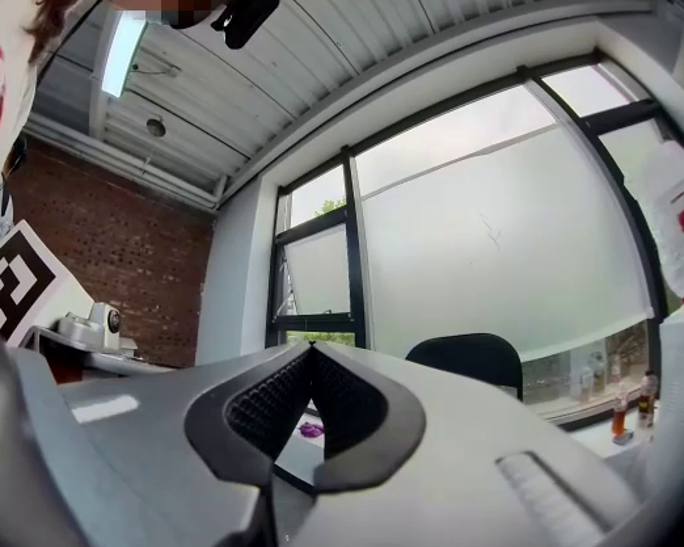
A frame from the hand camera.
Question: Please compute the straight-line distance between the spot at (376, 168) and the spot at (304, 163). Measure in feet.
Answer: 2.4 ft

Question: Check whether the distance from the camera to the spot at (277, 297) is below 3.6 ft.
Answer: nope

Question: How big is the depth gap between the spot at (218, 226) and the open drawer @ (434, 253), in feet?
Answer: I can't spot any open drawer.

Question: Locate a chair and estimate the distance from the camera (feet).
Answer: (475, 356), 2.0 ft

